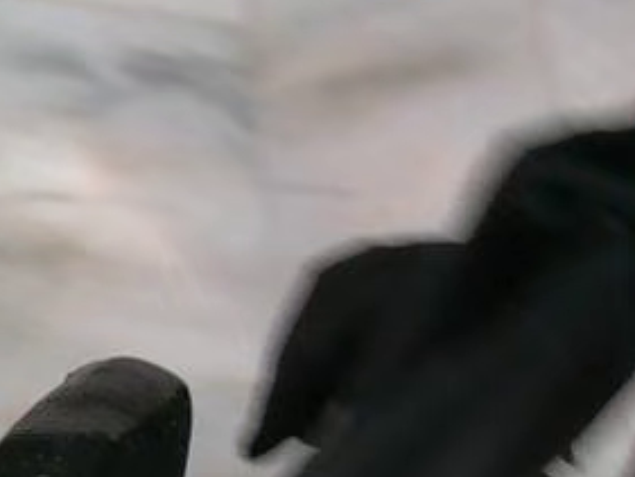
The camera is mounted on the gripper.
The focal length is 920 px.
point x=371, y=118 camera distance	94.5 centimetres
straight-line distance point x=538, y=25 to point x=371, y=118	24.6 centimetres
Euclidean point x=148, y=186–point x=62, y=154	8.6 centimetres
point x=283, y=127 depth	92.5 centimetres
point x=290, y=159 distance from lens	91.2 centimetres
